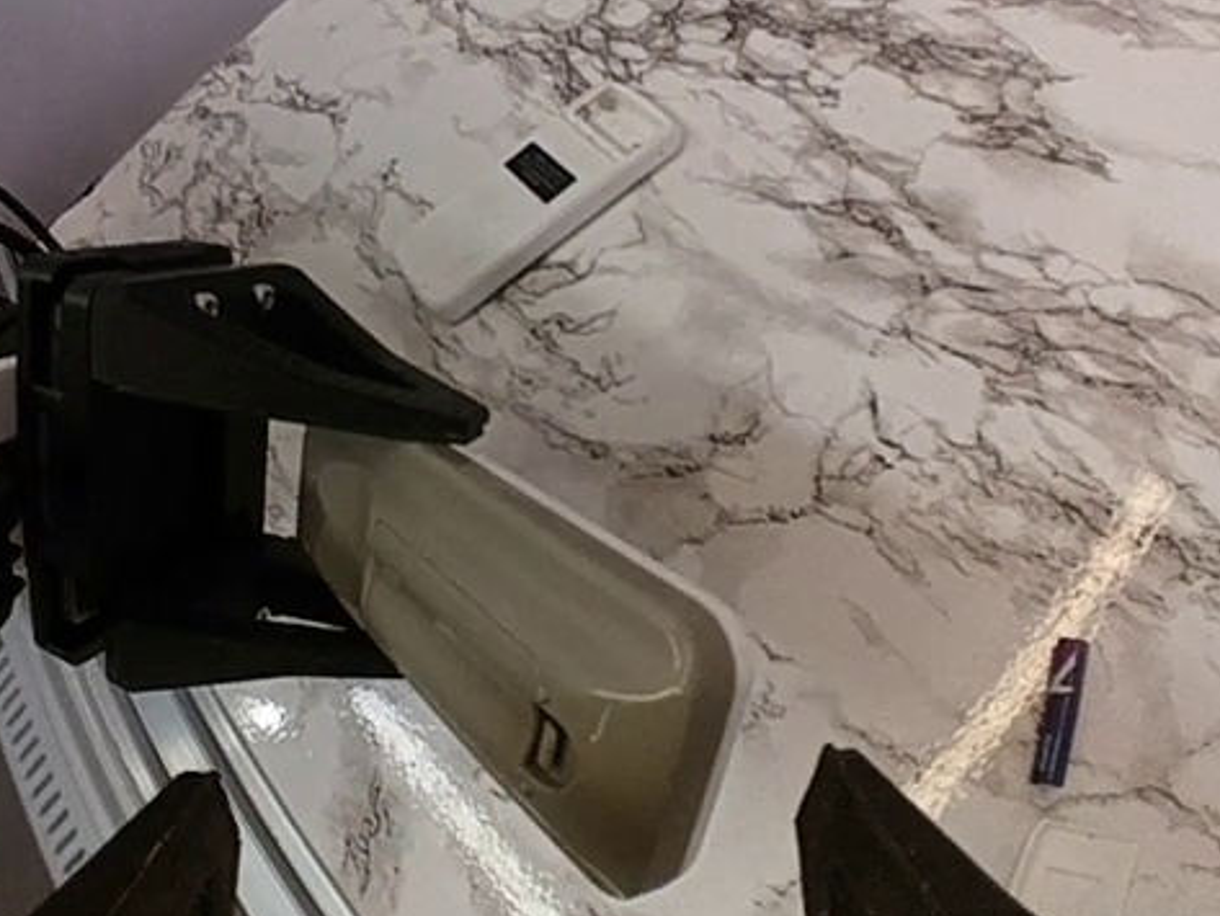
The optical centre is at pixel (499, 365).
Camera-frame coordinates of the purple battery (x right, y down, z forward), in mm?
163, 82, 209

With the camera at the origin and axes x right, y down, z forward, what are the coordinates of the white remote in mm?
36, -88, 372

